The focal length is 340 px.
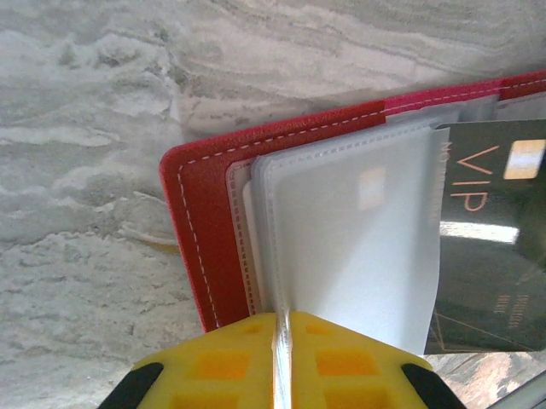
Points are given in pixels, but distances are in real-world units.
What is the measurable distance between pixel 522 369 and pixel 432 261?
0.183m

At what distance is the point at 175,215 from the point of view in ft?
0.232

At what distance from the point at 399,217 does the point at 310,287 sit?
0.103ft

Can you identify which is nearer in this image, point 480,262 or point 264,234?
point 264,234

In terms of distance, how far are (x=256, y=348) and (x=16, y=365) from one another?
0.056 m

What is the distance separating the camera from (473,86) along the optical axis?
0.323ft

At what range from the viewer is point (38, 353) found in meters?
0.077

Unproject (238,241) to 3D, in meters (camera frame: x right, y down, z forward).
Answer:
(-0.009, 0.009, 0.079)

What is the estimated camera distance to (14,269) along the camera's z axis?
6.8 cm

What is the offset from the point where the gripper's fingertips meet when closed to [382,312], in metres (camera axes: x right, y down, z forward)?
(0.032, -0.001, 0.013)

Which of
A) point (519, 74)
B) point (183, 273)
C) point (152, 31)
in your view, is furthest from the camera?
point (519, 74)

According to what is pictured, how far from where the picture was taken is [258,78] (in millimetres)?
74

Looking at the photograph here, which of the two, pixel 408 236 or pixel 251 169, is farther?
pixel 408 236

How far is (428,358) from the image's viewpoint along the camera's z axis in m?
0.157

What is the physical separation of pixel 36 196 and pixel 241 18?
0.054m

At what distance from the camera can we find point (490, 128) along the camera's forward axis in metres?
0.084

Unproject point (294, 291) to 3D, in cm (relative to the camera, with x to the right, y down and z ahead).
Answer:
(0.5, 2.2, 8.7)

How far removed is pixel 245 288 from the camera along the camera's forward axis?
8.4 centimetres

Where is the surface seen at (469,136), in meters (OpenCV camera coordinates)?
(0.050, -0.018, 0.085)

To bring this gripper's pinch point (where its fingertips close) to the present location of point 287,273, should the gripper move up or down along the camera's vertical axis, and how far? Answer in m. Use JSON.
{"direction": "up", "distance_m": 0.018}

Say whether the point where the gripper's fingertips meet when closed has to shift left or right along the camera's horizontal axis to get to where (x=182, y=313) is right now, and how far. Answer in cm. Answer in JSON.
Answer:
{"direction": "left", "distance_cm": 2.7}

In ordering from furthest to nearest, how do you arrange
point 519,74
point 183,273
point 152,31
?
point 519,74 → point 183,273 → point 152,31

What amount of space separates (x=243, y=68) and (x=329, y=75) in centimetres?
2.2

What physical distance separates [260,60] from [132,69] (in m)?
0.026

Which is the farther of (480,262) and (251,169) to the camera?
(480,262)

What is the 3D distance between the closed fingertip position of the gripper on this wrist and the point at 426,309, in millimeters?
53

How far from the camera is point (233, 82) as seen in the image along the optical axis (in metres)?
0.072
